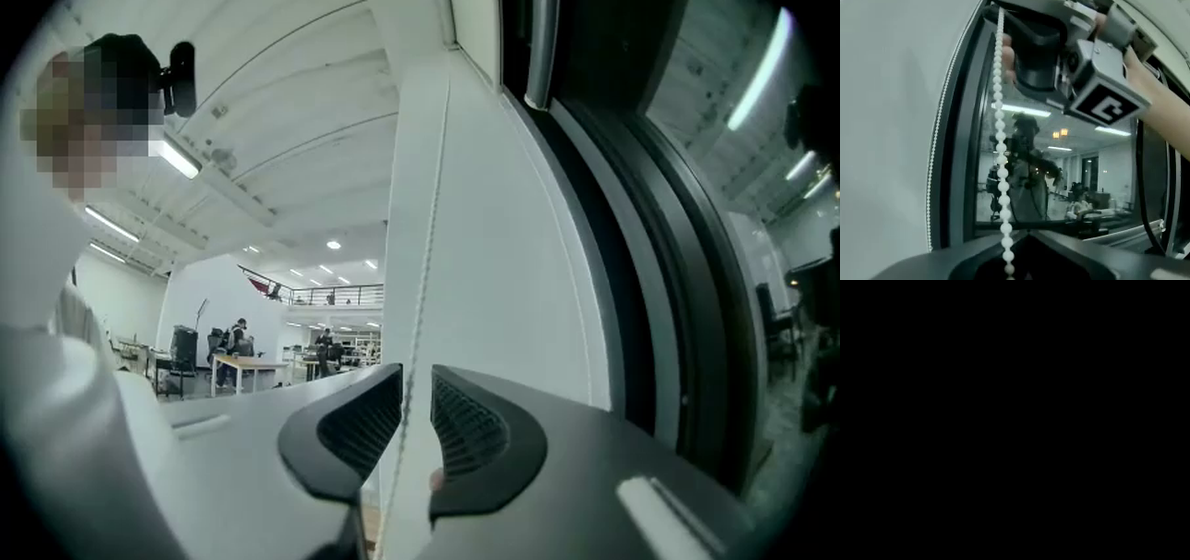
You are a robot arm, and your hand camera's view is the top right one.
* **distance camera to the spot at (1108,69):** 8.6 centimetres
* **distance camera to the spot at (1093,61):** 8.8 centimetres
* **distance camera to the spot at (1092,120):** 13.4 centimetres
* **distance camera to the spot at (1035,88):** 13.7 centimetres
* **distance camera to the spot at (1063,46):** 13.2 centimetres
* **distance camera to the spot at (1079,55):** 9.7 centimetres
